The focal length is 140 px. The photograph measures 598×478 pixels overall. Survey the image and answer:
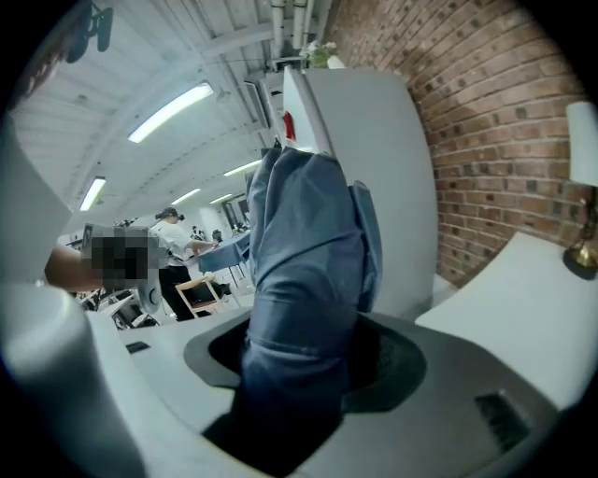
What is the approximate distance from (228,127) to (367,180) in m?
3.121

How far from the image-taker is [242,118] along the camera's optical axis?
2.065 metres

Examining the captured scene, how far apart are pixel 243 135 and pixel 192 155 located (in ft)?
4.081

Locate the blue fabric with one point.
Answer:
(309,272)

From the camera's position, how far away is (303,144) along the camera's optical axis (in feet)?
1.791

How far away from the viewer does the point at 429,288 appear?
0.645m

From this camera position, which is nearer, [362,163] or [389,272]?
[362,163]

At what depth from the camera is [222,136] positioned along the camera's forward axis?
7.669 ft

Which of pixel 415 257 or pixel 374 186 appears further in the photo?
pixel 415 257

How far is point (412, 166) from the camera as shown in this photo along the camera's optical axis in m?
0.459

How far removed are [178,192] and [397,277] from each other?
233.54 inches

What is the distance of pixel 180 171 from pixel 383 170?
4499mm

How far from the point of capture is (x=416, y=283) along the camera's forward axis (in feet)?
2.008

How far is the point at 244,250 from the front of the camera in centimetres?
178.9

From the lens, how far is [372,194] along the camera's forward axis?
1.539ft

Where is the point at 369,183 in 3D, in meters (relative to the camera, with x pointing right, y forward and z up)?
(0.244, 0.458, 0.198)

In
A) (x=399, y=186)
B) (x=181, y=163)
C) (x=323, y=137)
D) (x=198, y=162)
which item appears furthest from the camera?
(x=198, y=162)

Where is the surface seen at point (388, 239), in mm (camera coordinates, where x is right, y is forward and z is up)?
(353, 521, -4)
